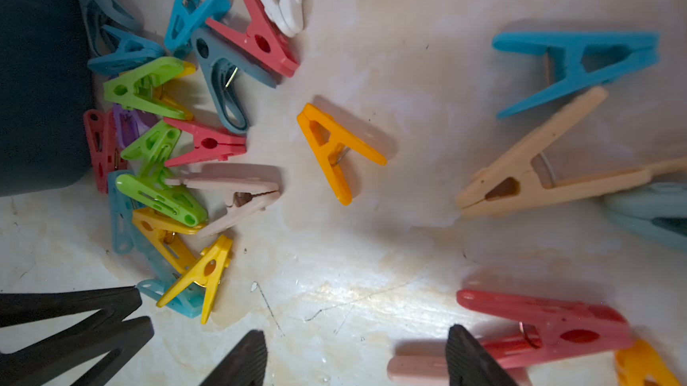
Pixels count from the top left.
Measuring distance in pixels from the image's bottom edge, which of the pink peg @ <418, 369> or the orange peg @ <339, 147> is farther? the orange peg
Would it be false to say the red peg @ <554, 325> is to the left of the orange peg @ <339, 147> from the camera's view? yes
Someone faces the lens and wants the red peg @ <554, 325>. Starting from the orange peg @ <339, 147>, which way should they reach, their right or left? left
